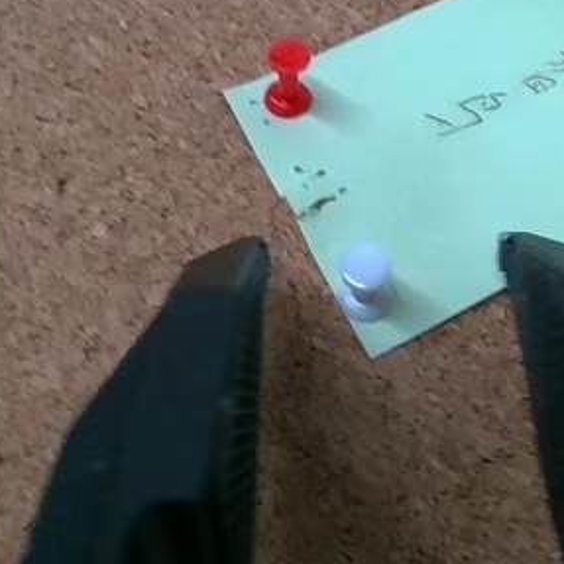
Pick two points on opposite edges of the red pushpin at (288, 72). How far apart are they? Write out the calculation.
Real span ≈ 1.3 cm
Edge pixels: (288, 38), (288, 118)
Span in pixels = 118 − 38 = 80 px
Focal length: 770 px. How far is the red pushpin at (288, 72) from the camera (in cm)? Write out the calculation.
Depth = focal length × real span ÷ span in pixels = 770 × 1.3 ÷ 80 = 12.5 cm
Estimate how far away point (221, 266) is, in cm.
8.6
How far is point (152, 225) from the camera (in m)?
0.116
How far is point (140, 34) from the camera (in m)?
0.133
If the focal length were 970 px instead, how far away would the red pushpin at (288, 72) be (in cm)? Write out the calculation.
Depth = focal length × real span ÷ span in pixels = 970 × 1.3 ÷ 80 = 15.8 cm
